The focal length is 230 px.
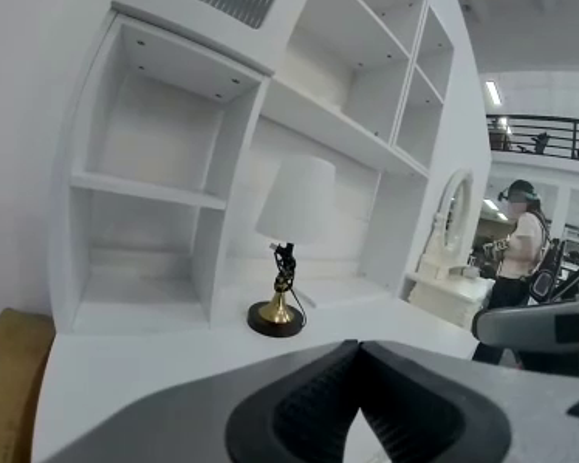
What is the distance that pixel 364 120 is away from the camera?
0.690 metres

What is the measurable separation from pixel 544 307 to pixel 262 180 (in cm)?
70.5

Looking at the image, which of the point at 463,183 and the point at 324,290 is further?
the point at 463,183

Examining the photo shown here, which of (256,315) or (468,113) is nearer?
(256,315)

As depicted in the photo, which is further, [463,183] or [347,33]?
[463,183]

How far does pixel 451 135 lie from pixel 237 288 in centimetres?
157.7

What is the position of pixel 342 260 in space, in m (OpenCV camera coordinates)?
(0.221, 0.126, 0.964)

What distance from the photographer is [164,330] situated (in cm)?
42.3

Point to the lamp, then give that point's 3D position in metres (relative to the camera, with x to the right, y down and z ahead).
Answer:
(279,310), at (-0.027, 0.177, 0.523)

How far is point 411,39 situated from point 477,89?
154.2 cm

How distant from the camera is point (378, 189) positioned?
949 millimetres

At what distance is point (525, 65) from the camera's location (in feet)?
6.908

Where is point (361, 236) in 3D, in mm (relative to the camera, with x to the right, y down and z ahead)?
(311, 21, 988)

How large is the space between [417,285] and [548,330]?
1352 mm

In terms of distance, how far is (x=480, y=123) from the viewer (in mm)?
1519

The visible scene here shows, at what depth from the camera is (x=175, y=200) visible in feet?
1.304

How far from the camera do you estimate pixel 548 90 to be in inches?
81.93

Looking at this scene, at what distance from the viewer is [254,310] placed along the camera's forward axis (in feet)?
1.746
